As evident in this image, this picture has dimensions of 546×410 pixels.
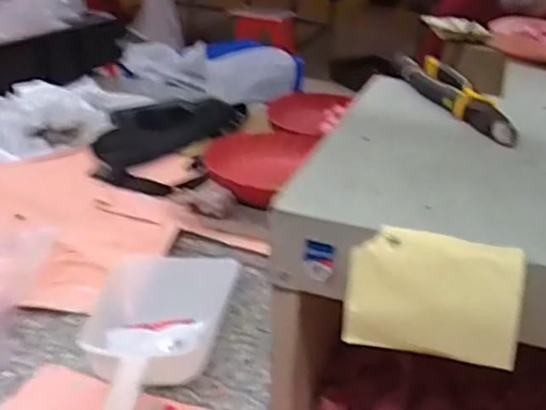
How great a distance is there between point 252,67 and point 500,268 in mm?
2088

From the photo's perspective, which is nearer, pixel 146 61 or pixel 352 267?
pixel 352 267

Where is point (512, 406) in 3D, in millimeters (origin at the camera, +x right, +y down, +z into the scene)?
(232, 195, 514)

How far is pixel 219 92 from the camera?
226.6 cm

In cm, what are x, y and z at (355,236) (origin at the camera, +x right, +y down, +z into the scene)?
(5.0, 1.9, 33.4)

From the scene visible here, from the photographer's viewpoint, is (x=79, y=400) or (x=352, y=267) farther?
(x=79, y=400)

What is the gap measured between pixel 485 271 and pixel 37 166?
822 mm

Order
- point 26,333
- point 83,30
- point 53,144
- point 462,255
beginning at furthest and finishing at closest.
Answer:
point 83,30 > point 53,144 > point 26,333 > point 462,255

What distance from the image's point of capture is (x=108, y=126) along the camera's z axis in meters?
1.136

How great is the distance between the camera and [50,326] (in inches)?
26.74

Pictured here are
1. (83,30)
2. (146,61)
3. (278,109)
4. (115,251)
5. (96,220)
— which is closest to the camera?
(115,251)

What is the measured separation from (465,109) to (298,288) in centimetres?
23.4

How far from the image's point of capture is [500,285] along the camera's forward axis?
11.92 inches

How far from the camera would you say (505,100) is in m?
0.579

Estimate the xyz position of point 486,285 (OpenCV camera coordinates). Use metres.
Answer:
(0.122, 0.046, 0.306)

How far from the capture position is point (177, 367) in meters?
0.562

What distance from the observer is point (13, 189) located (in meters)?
0.870

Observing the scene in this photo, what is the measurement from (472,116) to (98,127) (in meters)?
0.808

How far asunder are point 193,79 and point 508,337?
6.676 ft

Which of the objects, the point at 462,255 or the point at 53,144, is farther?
the point at 53,144

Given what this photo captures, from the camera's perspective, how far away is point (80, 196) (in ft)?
2.905

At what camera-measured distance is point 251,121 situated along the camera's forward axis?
1142mm

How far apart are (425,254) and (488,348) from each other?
0.216 ft
